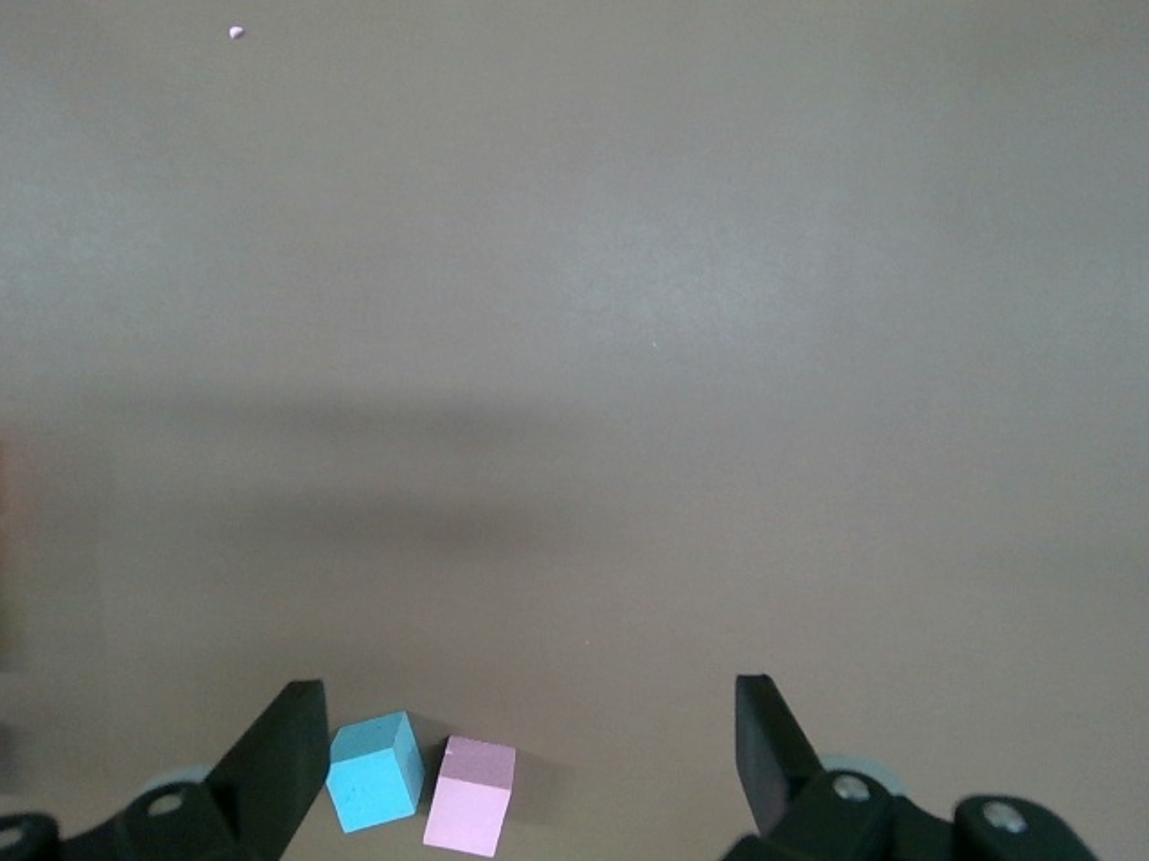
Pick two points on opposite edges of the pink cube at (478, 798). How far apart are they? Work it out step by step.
Physical size ≈ 5.7 cm
Opposite edges: (437, 788), (507, 805)
Apparent size = √((507 − 437)² + (805 − 788)²) = 72 px
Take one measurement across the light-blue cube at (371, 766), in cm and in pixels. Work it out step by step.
Physical size ≈ 7.8 cm
Opposite edges: (360, 724), (387, 821)
Apparent size = √((387 − 360)² + (821 − 724)²) = 101 px
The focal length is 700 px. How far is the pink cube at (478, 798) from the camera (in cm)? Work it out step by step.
Depth = focal length × physical size ÷ apparent size = 700 × 5.7 ÷ 72 = 55.4 cm
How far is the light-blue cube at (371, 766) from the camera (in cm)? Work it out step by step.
Depth = focal length × physical size ÷ apparent size = 700 × 7.8 ÷ 101 = 54.1 cm
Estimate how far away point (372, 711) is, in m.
0.595
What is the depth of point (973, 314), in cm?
56.0
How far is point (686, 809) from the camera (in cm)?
61.7
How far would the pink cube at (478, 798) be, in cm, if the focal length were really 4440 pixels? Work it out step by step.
Depth = focal length × physical size ÷ apparent size = 4440 × 5.7 ÷ 72 = 351.5 cm
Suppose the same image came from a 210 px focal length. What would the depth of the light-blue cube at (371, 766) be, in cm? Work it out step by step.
Depth = focal length × physical size ÷ apparent size = 210 × 7.8 ÷ 101 = 16.2 cm
